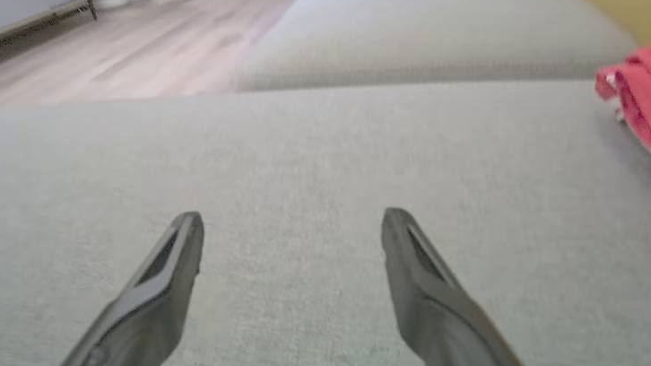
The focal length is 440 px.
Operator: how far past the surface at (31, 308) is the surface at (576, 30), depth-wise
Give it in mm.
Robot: 386 millimeters.
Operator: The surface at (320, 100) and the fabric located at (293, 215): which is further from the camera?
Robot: The surface at (320, 100).
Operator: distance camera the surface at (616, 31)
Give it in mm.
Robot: 598 millimeters.
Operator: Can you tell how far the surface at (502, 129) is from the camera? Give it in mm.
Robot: 315 millimeters.
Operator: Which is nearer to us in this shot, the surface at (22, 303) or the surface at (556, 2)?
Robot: The surface at (22, 303).
